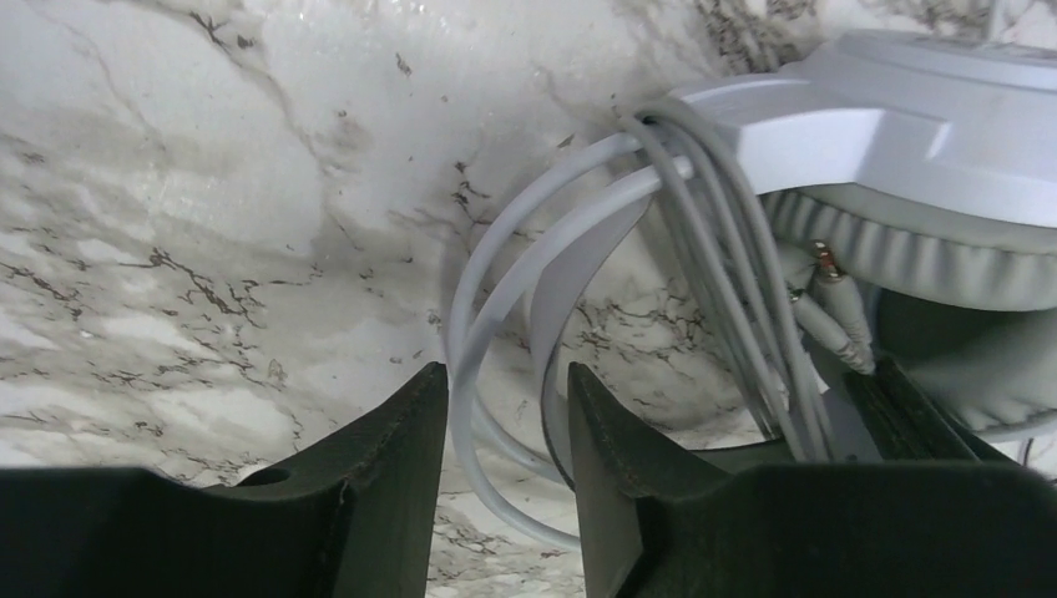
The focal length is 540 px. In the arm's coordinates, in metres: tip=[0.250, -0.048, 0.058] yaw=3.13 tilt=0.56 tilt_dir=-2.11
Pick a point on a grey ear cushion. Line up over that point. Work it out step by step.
Grey ear cushion: at (952, 258)
Where the gripper would land: (476, 317)
Gap right in the picture ≈ 0.096 m
Gap up in the picture ≈ 0.036 m
Picture right, in the arm's axes = (cos(yaw), sin(yaw)) = (cos(3.13), sin(3.13)) = (-1.000, 0.012)
Picture up, in the arm's axes = (-sin(yaw), cos(yaw)) = (-0.012, -1.000)
Move = gap right × picture right + gap up × picture up = 0.096 × (-1.000, 0.012) + 0.036 × (-0.012, -1.000) = (-0.096, -0.035) m
New position = tip + move = (0.250, -0.048) + (-0.096, -0.035) = (0.154, -0.083) m
Distance to move = √((-0.096)² + (-0.035)²) = 0.102 m
Lined up before the move (within 0.02 m)? 0.102 ≥ 0.02, so no
